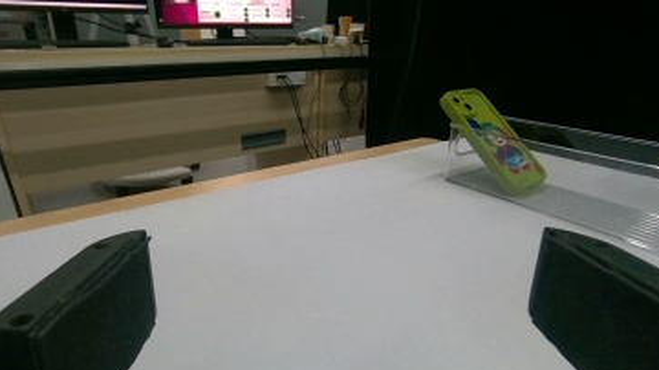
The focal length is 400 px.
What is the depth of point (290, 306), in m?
0.280
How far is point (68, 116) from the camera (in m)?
1.269
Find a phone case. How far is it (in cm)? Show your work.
Position in the image: (509, 160)
Opposite edges: (454, 89), (530, 188)
Size in pixels = sqrt((530 - 454)^2 + (188 - 89)^2) = 125 px
Actual size: about 15.6 cm
Depth = focal length * actual size / size in pixels = 400 * 15.6 / 125 = 49.9 cm
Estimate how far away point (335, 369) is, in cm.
22.7
